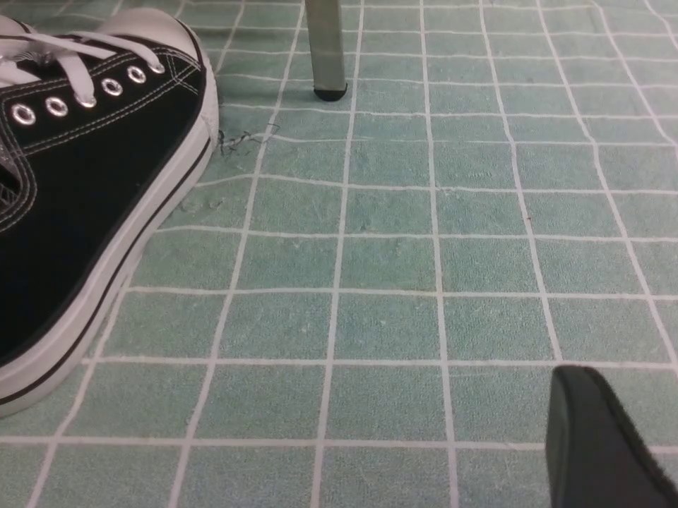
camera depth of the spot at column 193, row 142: 37.3 cm.
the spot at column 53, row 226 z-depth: 27.5 cm.
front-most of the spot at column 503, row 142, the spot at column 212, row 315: The spot at column 212, row 315.
